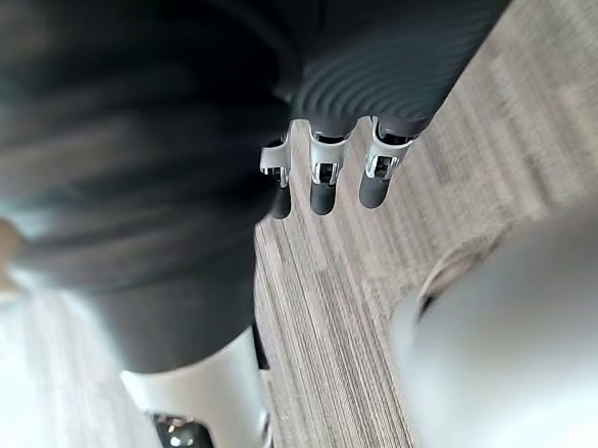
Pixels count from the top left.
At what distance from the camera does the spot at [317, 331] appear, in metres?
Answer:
~0.655 m
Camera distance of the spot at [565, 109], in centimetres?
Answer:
~46.4 cm
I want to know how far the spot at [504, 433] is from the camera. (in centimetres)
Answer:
~13.8 cm
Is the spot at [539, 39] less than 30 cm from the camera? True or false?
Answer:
false
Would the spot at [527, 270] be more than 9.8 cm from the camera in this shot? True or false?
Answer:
true
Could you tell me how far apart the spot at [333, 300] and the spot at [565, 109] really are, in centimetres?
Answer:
~49.6 cm
